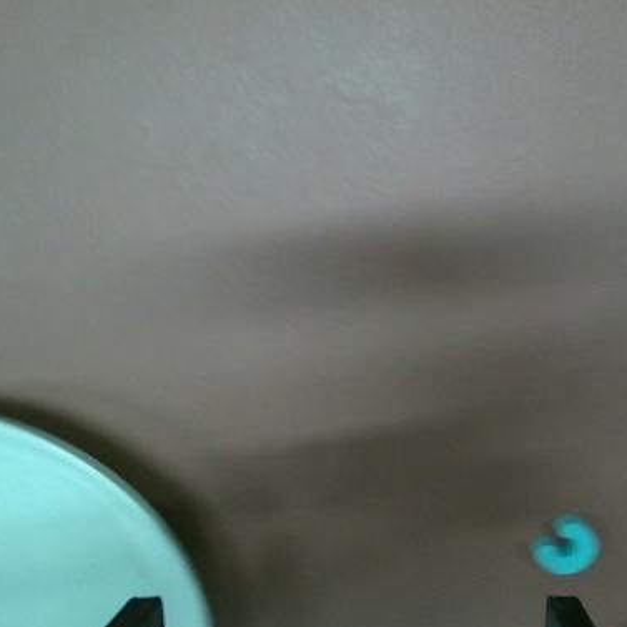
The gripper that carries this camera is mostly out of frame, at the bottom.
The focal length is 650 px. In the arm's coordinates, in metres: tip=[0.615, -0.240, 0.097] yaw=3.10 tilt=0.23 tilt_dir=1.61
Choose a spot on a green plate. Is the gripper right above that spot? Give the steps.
Green plate: at (5, 543)
Going straight down, the gripper lands at: (367, 441)
Offset right in the picture ≈ -0.151 m
Offset up in the picture ≈ -0.039 m
Picture right, in the arm's axes = (cos(yaw), sin(yaw)) = (cos(3.10), sin(3.10)) = (-0.999, 0.042)
Picture up, in the arm's axes = (-sin(yaw), cos(yaw)) = (-0.042, -0.999)
Move = offset right × picture right + offset up × picture up = -0.151 × (-0.999, 0.042) + (-0.039) × (-0.042, -0.999) = (0.152, 0.033) m
Target = tip + move = (0.615, -0.240) + (0.152, 0.033) = (0.767, -0.207) m
Length of the move = √(0.152² + 0.033²) = 0.156 m
Lined up (within 0.02 m)? 0.156 ≥ 0.02, so no
